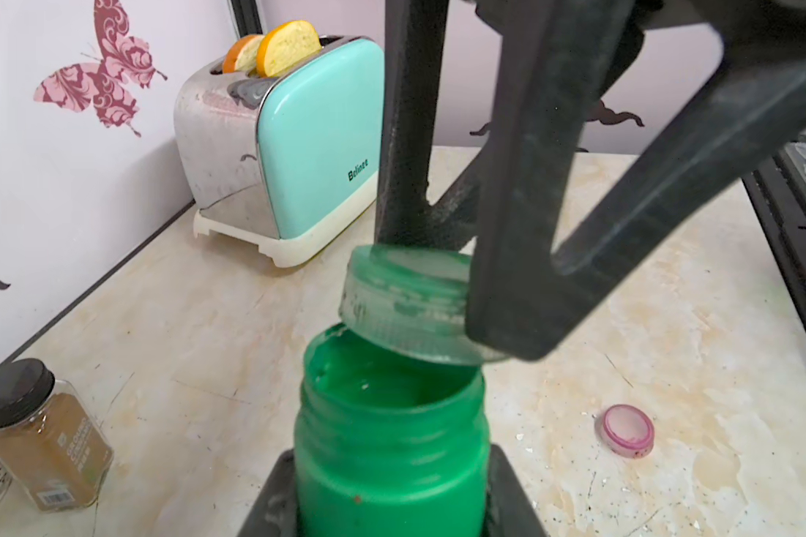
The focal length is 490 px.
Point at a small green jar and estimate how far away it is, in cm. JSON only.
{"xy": [393, 426], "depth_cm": 6.8}
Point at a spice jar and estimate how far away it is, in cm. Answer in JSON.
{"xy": [47, 442], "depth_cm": 32.6}
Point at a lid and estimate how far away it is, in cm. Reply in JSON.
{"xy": [17, 387], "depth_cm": 32.4}
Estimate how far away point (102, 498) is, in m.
0.363
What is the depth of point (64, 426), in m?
0.338
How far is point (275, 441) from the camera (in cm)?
38.5
